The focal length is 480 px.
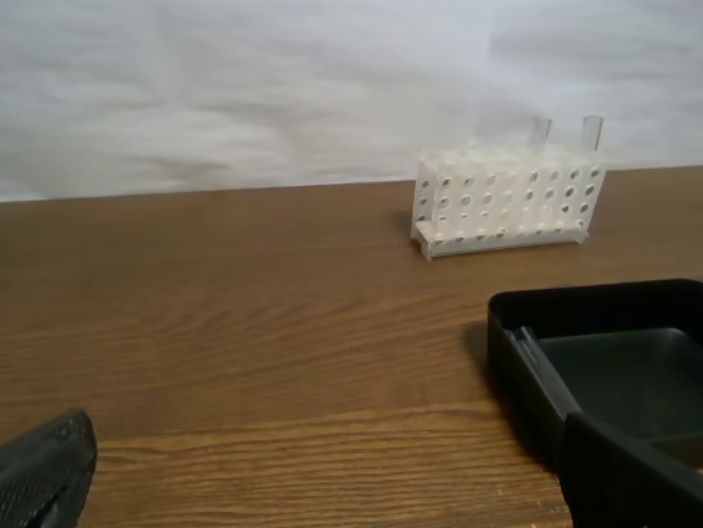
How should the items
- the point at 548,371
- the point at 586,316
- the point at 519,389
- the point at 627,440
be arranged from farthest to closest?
the point at 586,316 → the point at 548,371 → the point at 519,389 → the point at 627,440

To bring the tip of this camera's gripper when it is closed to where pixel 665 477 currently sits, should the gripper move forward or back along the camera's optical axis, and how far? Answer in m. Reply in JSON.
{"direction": "back", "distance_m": 0.025}

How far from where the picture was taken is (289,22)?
0.526 m

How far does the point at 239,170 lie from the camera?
0.608 m

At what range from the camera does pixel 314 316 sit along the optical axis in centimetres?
40.0

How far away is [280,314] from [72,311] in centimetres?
18.1

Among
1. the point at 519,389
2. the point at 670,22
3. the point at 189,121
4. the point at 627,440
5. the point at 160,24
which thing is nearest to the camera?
the point at 627,440

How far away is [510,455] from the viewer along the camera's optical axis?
0.291 meters

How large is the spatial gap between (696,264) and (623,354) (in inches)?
7.60

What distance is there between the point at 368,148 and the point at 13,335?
43.9 cm

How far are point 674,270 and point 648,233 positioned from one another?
76 mm

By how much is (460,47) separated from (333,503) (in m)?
0.517

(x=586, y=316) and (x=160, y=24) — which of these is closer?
(x=586, y=316)

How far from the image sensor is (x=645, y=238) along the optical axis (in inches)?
20.93

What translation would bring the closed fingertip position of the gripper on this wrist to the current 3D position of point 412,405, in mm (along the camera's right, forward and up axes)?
(46, 225, -59)

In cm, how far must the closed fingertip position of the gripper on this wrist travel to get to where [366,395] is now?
23.8

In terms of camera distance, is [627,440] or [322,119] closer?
[627,440]

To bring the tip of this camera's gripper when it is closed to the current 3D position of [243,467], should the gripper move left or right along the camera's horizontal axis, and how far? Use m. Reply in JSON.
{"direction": "left", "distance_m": 0.058}

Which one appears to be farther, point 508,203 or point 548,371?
point 508,203

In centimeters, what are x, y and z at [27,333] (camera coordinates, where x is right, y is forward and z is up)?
(-26.4, 36.7, -5.7)

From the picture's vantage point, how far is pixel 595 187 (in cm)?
48.7

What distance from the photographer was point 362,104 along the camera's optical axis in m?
0.587

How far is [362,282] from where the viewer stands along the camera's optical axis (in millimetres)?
446

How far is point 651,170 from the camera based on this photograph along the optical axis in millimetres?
711

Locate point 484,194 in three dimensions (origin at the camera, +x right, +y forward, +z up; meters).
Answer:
(0.128, 0.468, 0.067)

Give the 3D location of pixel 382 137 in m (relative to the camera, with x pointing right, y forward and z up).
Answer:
(0.040, 0.613, 0.162)

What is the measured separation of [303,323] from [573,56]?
1.594 ft
